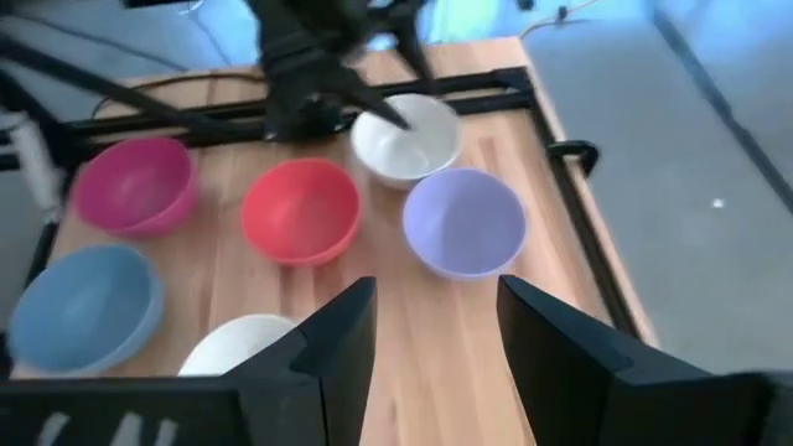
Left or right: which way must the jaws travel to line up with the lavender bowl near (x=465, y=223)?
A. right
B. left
A. right
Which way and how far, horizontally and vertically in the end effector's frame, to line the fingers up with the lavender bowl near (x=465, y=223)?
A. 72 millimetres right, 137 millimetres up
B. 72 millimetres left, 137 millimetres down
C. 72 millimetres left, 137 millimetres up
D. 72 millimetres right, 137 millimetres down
D. 72 millimetres right, 137 millimetres down
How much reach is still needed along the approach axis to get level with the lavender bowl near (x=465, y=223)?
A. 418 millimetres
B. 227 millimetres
A. 418 millimetres
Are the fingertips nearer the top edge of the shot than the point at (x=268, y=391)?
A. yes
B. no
A. yes
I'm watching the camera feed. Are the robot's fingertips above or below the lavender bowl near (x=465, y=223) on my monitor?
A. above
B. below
B. below
